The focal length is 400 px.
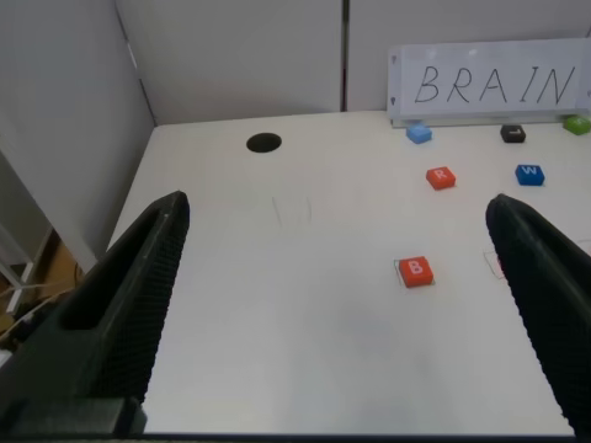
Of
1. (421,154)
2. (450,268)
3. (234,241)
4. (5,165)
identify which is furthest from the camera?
(5,165)

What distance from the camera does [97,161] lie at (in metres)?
0.57

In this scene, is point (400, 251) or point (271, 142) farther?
point (271, 142)

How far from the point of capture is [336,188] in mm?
567

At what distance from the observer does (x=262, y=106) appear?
0.71 meters

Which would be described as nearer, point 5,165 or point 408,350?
point 408,350

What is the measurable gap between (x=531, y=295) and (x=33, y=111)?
50.8 centimetres

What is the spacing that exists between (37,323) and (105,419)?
1.38 meters

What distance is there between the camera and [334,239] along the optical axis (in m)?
0.50

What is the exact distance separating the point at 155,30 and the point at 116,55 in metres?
0.07

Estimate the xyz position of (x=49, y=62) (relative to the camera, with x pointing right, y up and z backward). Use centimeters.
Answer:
(-28.7, 18.7, -46.7)

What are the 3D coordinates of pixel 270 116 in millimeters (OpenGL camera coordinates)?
(-45, 192, -725)

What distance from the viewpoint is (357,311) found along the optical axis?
42.2cm

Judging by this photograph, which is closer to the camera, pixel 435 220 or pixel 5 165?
pixel 435 220

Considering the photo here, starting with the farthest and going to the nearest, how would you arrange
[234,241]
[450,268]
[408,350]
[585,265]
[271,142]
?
1. [271,142]
2. [234,241]
3. [450,268]
4. [408,350]
5. [585,265]

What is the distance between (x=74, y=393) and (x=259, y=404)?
324 mm

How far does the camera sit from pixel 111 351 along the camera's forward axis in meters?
0.07

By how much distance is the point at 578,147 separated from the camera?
0.60 meters

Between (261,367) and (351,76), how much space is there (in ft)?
1.63

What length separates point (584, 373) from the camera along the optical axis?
77 millimetres

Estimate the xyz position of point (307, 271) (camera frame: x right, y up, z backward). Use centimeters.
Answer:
(1.4, -5.8, -46.5)

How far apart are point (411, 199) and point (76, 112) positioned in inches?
18.03

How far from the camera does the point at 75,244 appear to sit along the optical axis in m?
0.52
